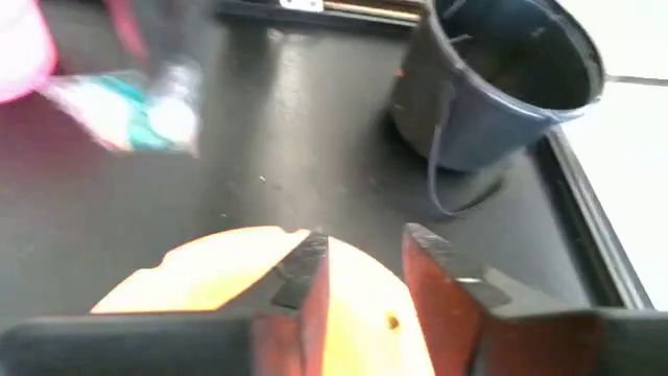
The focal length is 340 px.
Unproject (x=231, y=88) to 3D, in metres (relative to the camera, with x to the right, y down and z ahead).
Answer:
(-0.108, -0.103, 0.360)

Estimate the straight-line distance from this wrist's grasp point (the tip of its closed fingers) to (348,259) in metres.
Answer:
0.071

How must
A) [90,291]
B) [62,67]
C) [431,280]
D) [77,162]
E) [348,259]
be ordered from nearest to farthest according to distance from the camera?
[431,280], [348,259], [90,291], [77,162], [62,67]

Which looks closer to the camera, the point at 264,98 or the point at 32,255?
the point at 32,255

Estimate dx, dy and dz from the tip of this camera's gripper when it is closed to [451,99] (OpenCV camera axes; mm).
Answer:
(86, -87, 163)

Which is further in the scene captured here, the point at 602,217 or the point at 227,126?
the point at 602,217

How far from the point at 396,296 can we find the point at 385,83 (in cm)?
30.5

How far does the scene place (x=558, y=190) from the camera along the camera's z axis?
1.323ft

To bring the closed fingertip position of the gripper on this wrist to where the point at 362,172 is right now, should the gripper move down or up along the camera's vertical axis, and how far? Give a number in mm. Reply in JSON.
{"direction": "up", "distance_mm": 31}

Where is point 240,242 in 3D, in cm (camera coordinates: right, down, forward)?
(-4.3, 2.7, 15.8)

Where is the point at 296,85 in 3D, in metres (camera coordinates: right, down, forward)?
(-0.040, -0.113, 0.382)

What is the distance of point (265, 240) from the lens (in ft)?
0.535

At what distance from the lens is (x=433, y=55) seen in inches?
10.64

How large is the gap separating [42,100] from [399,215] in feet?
1.145

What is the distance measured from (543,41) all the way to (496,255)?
0.227 m

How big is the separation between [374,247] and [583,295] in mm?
233

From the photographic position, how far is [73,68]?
1.071 ft

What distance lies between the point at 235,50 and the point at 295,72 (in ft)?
0.239

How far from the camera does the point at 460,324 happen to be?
68mm

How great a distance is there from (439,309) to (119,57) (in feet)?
1.294

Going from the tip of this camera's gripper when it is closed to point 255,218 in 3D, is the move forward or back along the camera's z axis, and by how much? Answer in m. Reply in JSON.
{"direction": "forward", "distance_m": 0.193}

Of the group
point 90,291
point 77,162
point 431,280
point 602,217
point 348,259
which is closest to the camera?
point 431,280

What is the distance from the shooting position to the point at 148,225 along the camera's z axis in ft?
0.914

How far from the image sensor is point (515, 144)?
0.303 metres

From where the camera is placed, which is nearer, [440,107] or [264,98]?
[440,107]

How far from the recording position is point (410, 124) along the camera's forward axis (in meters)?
0.333

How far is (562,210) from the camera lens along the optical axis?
0.394m
